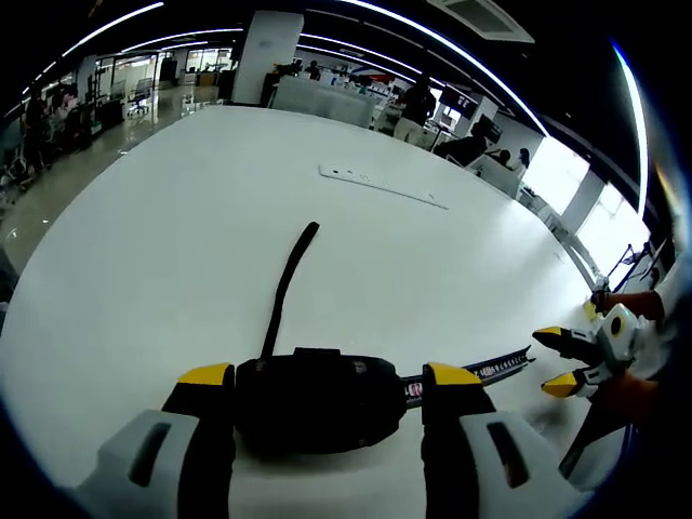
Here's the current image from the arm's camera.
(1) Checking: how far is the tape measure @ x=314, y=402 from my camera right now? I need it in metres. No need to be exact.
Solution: Roughly 0.08 metres.
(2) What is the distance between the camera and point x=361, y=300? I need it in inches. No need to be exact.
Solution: 9 inches or so.
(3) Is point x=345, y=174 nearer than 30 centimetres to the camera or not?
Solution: No.
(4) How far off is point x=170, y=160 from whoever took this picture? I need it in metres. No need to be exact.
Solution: 0.30 metres.
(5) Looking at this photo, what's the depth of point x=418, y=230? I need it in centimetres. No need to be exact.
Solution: It's about 35 centimetres away.
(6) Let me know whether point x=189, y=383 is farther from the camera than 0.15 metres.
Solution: No.
